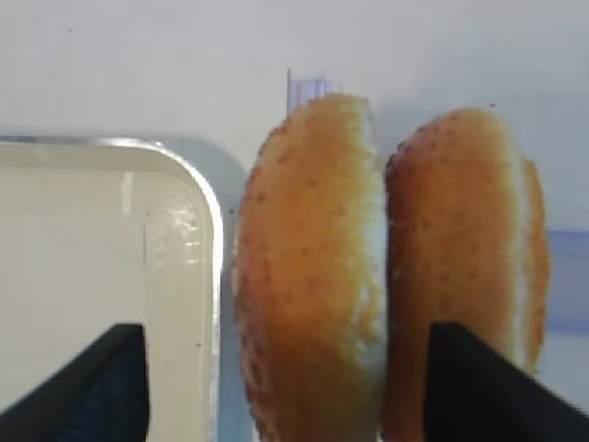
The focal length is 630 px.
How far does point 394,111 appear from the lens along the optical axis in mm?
214

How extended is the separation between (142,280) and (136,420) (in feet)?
0.39

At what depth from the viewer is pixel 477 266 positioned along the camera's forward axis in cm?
12.2

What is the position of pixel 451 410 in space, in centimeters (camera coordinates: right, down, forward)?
(2.6, 3.1, 10.5)

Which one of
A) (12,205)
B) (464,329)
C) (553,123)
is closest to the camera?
(464,329)

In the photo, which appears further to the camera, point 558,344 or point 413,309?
point 558,344

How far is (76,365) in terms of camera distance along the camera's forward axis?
0.10m

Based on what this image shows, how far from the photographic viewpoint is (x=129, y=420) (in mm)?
109

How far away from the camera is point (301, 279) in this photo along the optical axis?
10.7 centimetres

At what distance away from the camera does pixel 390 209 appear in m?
0.14

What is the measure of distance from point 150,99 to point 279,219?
12.5cm

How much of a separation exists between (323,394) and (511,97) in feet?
0.46

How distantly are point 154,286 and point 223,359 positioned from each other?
3.6cm

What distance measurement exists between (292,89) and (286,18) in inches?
0.91

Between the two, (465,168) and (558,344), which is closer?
(465,168)

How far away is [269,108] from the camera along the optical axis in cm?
21.9

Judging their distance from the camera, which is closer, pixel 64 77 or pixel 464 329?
pixel 464 329

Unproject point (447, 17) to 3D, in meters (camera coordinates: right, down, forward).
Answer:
(0.050, -0.066, 0.210)

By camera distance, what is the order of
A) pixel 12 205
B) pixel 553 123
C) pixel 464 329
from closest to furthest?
pixel 464 329
pixel 553 123
pixel 12 205

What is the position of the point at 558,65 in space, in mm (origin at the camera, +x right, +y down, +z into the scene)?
(84, -50, 207)

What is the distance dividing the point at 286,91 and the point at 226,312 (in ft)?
0.26

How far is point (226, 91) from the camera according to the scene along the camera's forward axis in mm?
219

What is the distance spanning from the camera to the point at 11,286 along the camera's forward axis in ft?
0.77
